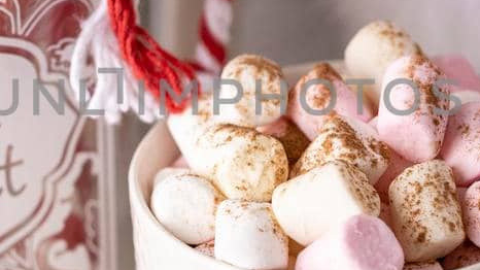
Looking at this photo, what's the depth of the pink marshmallow at (414, 108), in centimeters?

49.0

Find the true width of the pink marshmallow at (414, 108). Measure in centimeters.

1.4

